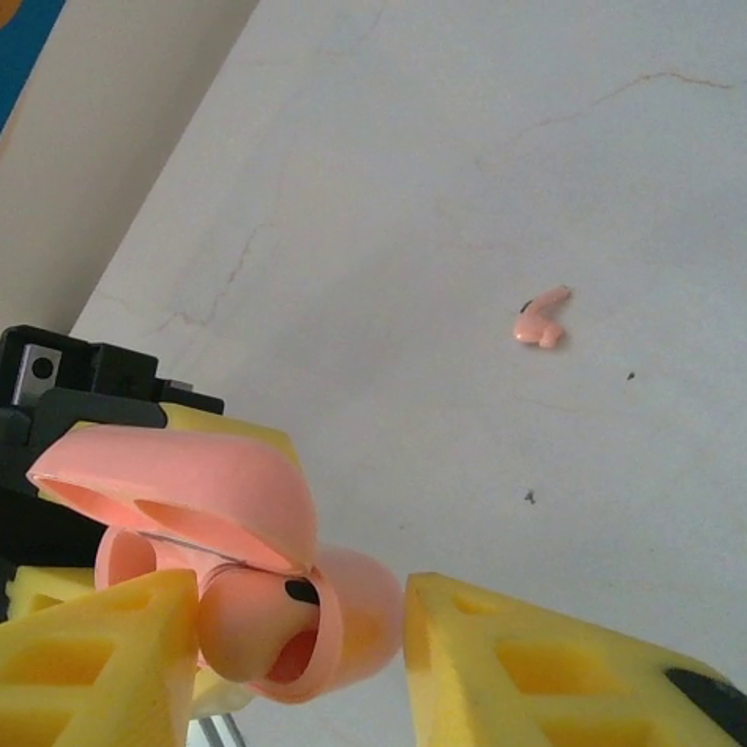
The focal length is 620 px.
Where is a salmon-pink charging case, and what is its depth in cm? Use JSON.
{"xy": [215, 505], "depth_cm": 7.8}
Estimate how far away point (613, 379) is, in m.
0.269
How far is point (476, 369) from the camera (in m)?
0.316
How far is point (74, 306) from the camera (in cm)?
71.7
